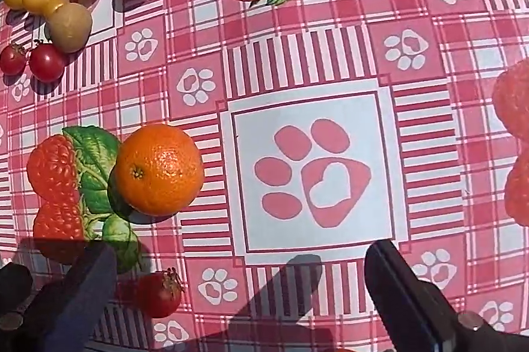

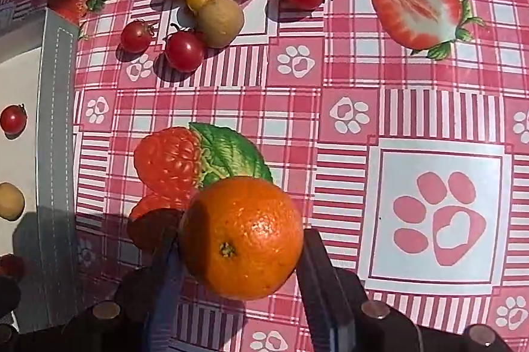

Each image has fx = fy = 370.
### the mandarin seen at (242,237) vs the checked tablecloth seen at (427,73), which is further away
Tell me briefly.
The checked tablecloth is the farther one.

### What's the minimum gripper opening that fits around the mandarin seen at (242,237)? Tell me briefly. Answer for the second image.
I'd put it at 0.037 meters.

